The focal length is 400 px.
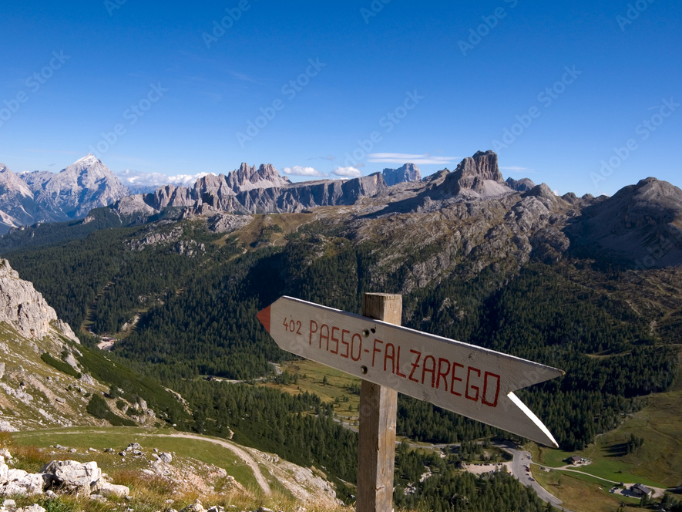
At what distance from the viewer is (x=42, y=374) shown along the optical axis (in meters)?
61.1

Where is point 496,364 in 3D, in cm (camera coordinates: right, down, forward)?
(197, 138, 521)

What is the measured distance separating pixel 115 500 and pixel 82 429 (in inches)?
1263

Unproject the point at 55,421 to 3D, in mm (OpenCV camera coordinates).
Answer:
(-36725, 21351, 50610)

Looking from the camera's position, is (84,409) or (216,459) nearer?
(216,459)

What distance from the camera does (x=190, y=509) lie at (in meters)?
10.8

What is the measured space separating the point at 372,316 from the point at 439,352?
4.25ft

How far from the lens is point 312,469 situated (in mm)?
74532

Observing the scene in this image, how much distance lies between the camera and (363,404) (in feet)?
21.3

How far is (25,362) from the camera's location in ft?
207

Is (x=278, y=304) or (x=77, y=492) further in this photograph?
(x=77, y=492)

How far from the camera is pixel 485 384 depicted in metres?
5.32

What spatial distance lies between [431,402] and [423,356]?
2.06 ft

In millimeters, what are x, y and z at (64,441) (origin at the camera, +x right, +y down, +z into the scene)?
(-20361, 13710, 29022)

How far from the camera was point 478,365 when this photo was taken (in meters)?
5.41

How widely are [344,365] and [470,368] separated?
84.8 inches

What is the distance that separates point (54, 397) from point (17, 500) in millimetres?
61670

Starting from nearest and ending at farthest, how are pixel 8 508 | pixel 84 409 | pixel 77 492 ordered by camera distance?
pixel 8 508, pixel 77 492, pixel 84 409

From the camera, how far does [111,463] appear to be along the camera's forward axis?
24.1 metres

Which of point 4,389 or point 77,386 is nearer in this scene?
point 4,389

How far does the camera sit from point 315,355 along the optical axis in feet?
24.4

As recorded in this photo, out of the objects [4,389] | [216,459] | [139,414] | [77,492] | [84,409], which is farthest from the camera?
[139,414]

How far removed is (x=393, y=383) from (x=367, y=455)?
1203mm
